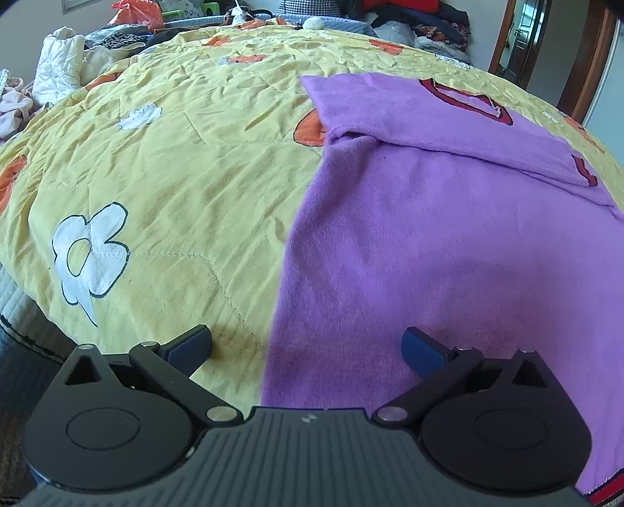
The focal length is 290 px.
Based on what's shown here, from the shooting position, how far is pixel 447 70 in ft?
1.63

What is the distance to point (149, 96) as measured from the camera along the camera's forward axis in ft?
1.07

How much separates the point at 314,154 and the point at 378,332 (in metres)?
0.17

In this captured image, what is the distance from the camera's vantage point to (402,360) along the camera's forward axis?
0.14 metres

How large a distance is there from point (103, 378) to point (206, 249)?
123 millimetres

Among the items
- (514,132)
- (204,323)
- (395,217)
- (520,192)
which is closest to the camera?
(204,323)

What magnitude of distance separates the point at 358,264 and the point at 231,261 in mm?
77

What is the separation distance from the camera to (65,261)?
0.566ft

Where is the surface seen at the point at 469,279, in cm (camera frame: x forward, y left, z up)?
(16.6, -10.4, -1.2)

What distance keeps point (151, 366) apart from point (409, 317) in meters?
0.13

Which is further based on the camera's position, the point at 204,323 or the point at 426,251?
the point at 426,251

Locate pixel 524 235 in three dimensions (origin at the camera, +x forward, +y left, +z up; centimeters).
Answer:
(19.4, -18.3, 2.2)

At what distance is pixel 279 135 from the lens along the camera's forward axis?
10.23 inches

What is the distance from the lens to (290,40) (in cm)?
50.7

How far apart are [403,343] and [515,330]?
0.08m

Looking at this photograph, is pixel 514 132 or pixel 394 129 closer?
pixel 394 129

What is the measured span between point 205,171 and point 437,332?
0.686 ft

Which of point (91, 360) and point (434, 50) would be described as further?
point (434, 50)

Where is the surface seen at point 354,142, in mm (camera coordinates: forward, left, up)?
(230, -40, 100)

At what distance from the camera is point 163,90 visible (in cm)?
33.5

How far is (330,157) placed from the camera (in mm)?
208

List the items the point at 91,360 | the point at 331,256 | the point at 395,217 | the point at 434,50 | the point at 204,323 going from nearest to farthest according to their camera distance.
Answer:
the point at 91,360 < the point at 204,323 < the point at 331,256 < the point at 395,217 < the point at 434,50

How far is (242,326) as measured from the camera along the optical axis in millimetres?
151
